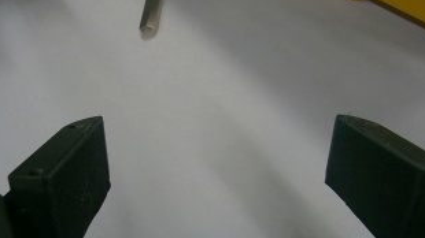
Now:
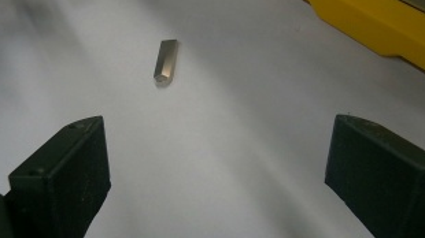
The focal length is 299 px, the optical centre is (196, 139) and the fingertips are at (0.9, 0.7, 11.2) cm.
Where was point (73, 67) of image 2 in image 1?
[61, 28]
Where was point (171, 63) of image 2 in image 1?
[156, 16]
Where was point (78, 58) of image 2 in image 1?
[66, 20]
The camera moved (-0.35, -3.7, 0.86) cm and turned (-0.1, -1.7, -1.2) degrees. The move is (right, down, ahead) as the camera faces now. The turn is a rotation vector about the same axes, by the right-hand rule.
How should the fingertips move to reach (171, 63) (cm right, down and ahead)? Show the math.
In image 1: (156, 16)
Lens distortion: small
With the camera's turn undone = (156, 16) rotated by (0.1, 1.7, 1.2) degrees = (168, 15)
Disparity in y = 15 − 63 = -48 px
Pixels from centre = 15 − 139 = -124 px
Depth = (focal length × move down − pixels from centre × move ahead) ÷ disparity = (299 × (-3.7) − (-124) × 0.86) ÷ (-48) = (-1106.3 − (-106.64)) ÷ (-48) = -999.66 ÷ (-48) = 20.8 cm
Right of the camera = (x − centre x) × depth ÷ focal length = (171 − 196) × 20.8 ÷ 299 = -1.7 cm
Down from the camera = (y − centre y) × depth ÷ focal length = (63 − 139) × 20.8 ÷ 299 = -5.3 cm
Offset = (right, down, depth) − fingertips = (-1.7, -5.3, 20.8) − (0.9, 0.7, 11.2) = (-2.6, -6.0, 9.6) cm
Between the fingers? no
